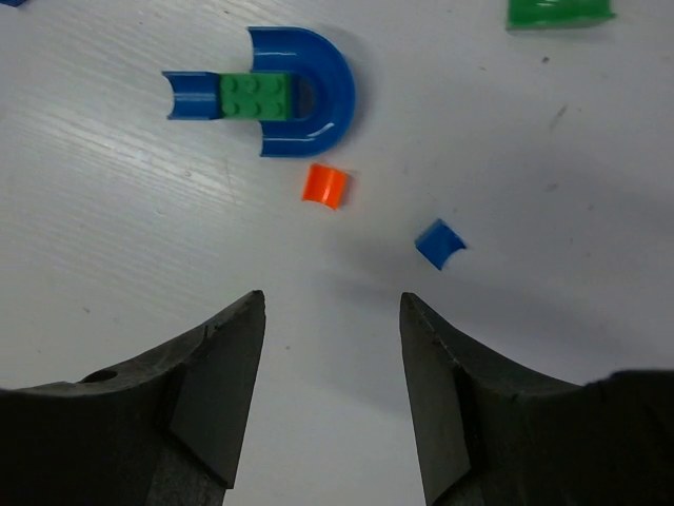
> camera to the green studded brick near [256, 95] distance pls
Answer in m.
Approximately 0.145 m
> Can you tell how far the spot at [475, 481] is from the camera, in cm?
Approximately 6.7 cm
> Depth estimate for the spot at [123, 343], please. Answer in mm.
Approximately 218 mm
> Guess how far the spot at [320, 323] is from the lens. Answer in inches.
Approximately 8.1 in
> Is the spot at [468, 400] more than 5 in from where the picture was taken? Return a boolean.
False
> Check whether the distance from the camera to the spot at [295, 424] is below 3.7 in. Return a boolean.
False
